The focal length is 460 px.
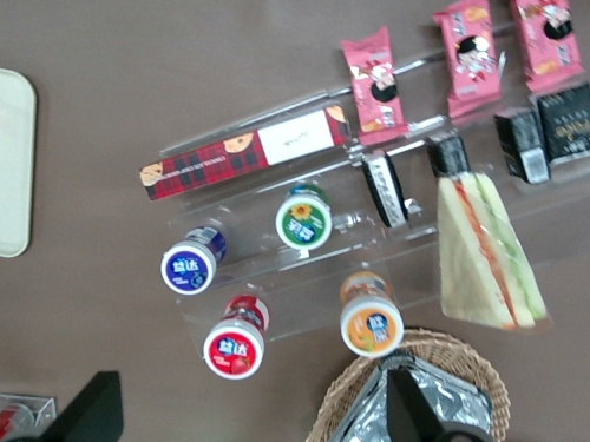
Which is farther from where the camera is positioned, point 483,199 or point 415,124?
point 415,124

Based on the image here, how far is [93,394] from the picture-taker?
12.3cm

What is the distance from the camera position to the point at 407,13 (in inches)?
21.81

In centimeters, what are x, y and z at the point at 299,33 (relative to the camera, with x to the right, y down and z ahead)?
(0.5, -23.6, 56.8)

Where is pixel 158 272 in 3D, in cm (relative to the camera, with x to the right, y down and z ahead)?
(-19.9, 7.6, 65.9)

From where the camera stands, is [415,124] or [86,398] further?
[415,124]

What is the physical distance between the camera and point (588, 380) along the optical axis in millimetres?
653

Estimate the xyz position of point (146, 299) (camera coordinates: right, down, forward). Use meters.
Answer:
(-0.220, 0.117, 0.670)

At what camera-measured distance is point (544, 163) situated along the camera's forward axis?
447 millimetres

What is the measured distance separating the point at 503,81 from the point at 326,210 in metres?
0.29

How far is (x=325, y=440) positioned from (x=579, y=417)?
37.6cm

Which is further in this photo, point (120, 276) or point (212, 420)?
point (212, 420)

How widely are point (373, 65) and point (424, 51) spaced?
0.10 metres

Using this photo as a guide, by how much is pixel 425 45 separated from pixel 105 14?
409 mm

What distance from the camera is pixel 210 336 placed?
41.9 centimetres

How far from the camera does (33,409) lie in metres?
0.71

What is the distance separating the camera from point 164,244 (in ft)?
2.12

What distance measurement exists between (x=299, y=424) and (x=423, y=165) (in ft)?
1.43

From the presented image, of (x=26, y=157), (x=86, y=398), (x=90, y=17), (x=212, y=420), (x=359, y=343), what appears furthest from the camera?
(x=212, y=420)

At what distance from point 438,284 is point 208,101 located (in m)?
0.40

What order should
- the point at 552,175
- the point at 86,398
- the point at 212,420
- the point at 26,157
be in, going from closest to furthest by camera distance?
the point at 86,398 < the point at 552,175 < the point at 26,157 < the point at 212,420

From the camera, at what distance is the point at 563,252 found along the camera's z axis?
24.10 inches

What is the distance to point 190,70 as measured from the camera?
587 mm
